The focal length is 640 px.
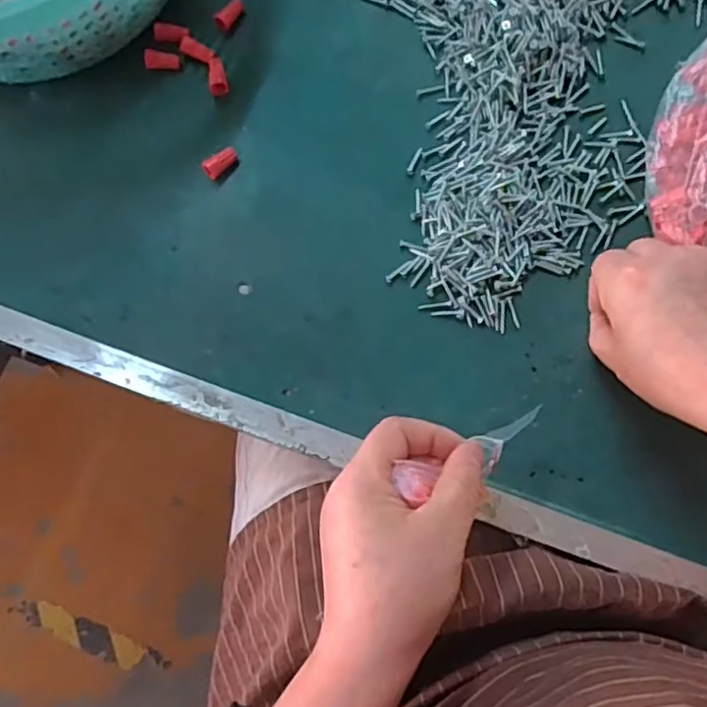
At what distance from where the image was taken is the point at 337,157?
422 mm

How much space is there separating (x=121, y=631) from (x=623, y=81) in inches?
42.00

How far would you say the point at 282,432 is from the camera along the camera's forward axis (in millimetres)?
389

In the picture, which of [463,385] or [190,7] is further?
[190,7]

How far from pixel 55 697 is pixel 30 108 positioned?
0.986 metres

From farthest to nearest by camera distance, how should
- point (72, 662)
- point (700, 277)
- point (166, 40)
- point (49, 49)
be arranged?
point (72, 662)
point (166, 40)
point (49, 49)
point (700, 277)

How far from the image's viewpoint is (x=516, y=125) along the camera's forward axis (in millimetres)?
417

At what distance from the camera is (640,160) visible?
413mm

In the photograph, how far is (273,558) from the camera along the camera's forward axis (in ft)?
1.315

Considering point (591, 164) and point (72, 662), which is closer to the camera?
point (591, 164)

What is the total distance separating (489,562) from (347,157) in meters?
0.266

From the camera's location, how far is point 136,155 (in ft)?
1.381

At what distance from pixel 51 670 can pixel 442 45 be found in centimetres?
110.0

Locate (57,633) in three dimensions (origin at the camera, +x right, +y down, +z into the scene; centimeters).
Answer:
(-48.7, 46.1, 106.0)

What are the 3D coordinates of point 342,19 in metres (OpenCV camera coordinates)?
(-0.008, -0.229, 0.439)

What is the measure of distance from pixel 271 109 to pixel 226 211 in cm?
7.7

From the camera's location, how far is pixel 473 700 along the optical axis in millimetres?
323

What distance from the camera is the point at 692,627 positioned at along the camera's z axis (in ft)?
1.195

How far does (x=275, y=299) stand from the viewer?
406mm

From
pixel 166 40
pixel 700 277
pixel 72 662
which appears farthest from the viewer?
pixel 72 662

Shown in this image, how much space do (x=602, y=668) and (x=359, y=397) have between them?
0.190 m

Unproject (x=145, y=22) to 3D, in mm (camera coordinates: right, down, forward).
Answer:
(-136, -217, 420)
